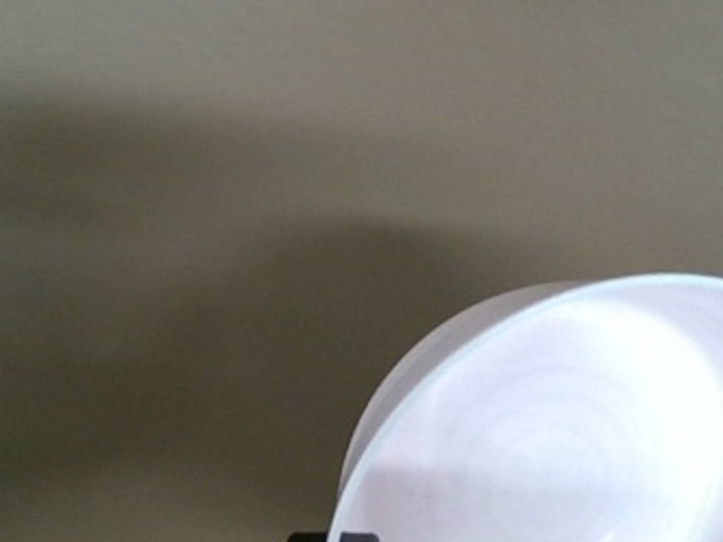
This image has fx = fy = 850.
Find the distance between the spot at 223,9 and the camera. 10.1 inches
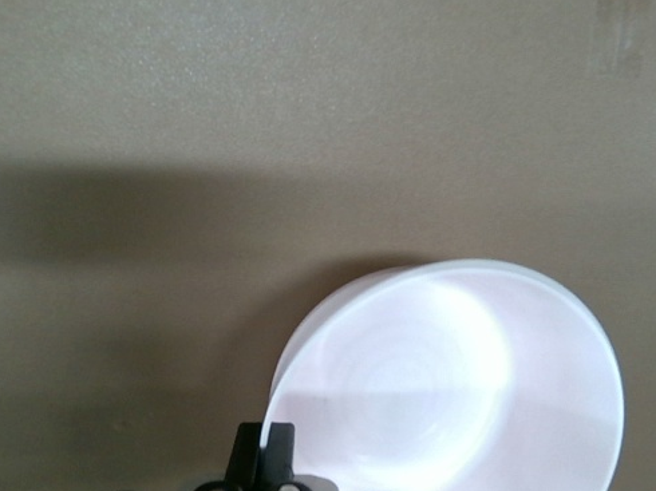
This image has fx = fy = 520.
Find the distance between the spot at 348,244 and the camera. 7.4 inches
